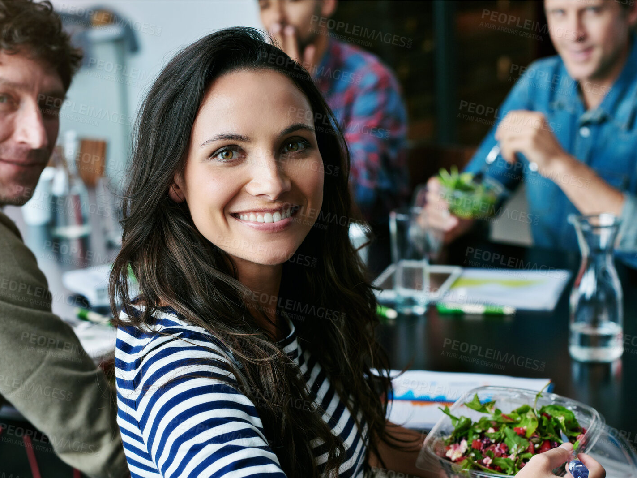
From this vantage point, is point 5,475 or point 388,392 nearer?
point 388,392

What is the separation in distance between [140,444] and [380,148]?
201cm

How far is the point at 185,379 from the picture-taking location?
771 millimetres

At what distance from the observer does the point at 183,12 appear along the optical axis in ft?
13.9

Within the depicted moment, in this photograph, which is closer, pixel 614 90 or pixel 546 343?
pixel 546 343

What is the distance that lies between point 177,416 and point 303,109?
44 centimetres

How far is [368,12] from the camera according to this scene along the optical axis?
15.1 feet

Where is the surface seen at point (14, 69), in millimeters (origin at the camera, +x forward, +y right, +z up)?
(1310, -582, 324)

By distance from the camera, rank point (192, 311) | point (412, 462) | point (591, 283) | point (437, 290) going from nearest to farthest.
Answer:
point (192, 311), point (412, 462), point (591, 283), point (437, 290)

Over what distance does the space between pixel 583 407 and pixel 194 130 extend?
27.7 inches

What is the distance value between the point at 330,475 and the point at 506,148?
4.83ft

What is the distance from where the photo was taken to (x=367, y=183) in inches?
103

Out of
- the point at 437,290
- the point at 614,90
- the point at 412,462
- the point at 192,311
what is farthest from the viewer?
the point at 614,90

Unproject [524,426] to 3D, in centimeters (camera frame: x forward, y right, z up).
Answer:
(101, 30, -27)

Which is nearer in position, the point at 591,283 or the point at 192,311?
the point at 192,311

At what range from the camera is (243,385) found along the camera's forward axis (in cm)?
81

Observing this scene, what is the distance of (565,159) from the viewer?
204cm

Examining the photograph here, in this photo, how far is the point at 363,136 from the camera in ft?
8.82

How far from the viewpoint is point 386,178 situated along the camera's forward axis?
109 inches

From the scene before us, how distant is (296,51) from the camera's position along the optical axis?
109 inches

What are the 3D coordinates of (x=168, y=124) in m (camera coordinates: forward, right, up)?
(0.91, -0.20, 0.15)

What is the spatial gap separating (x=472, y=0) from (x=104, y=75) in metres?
2.44

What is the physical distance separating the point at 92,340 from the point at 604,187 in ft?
4.87
